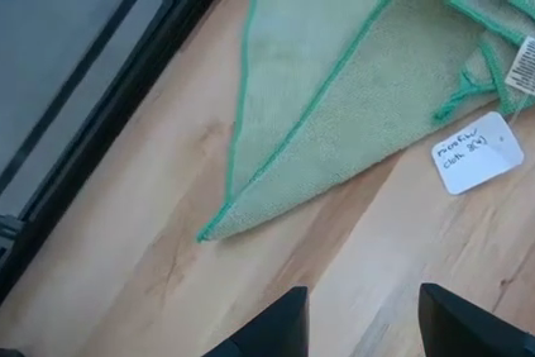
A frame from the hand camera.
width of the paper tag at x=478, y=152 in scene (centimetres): 5
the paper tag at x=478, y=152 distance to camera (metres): 0.26
